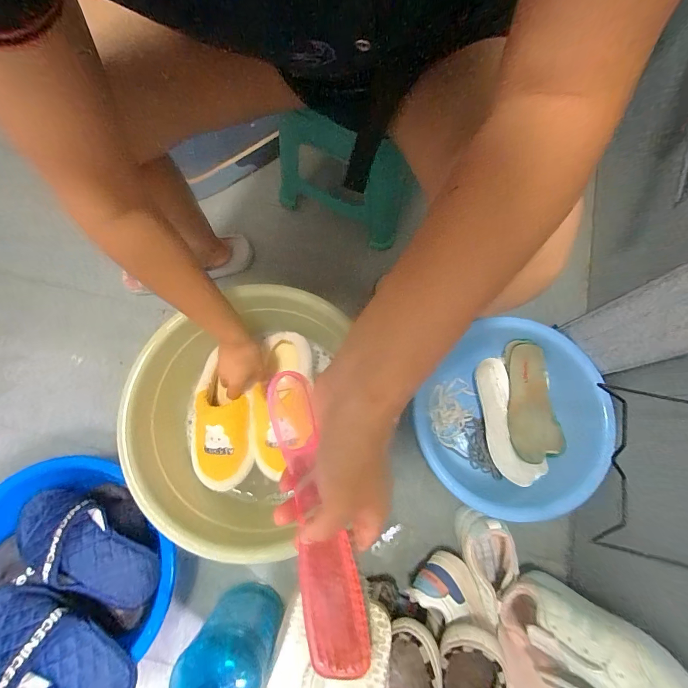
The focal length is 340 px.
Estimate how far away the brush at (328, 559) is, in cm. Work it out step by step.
Edges: (293, 372), (346, 679)
Physical size across the view ≈ 21.1 cm
Apparent size = √((346 - 293)² + (679 - 372)²) = 312 px
Depth = focal length × physical size / apparent size = 340 × 21.1 / 312 = 23.0 cm
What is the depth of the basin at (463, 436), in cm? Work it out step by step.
Edges: (514, 317), (514, 523)
Physical size across the view ≈ 38.7 cm
Apparent size = 523 - 317 = 206 px
Depth = focal length × physical size / apparent size = 340 × 38.7 / 206 = 63.9 cm
